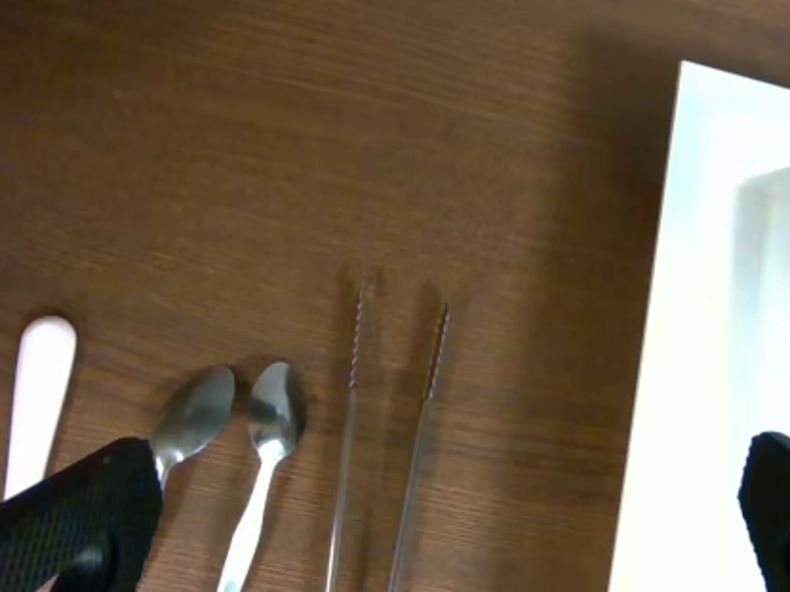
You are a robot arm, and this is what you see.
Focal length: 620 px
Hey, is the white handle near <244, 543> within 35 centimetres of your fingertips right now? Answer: yep
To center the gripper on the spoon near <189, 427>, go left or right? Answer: left
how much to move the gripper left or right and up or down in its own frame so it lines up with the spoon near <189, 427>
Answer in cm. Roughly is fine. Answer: left by 11 centimetres; down by 11 centimetres
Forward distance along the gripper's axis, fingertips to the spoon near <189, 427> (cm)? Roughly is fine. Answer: roughly 13 centimetres
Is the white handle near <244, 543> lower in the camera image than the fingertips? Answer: yep
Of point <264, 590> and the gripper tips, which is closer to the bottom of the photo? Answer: point <264, 590>
